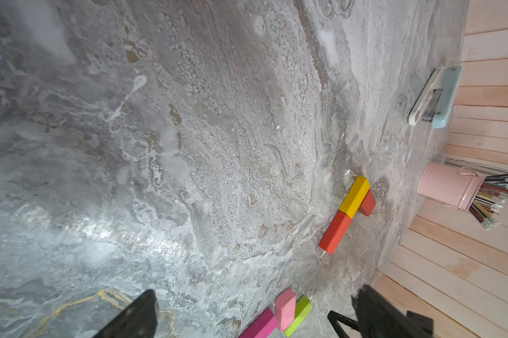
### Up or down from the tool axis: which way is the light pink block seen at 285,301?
down

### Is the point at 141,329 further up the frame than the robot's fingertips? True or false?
false

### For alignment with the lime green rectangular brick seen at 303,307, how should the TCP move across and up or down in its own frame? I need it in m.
right by 0.074 metres, then down by 0.227 metres

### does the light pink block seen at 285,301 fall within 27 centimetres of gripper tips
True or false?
true

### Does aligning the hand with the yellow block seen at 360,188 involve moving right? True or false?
true

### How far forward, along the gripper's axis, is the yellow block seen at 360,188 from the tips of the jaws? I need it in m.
approx. 0.201 metres

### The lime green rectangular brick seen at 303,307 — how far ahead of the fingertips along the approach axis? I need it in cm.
approx. 14.1 centimetres

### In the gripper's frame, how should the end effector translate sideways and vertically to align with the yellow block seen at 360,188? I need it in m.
right by 0.153 metres, then down by 0.057 metres

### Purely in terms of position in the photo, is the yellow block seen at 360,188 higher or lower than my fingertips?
higher

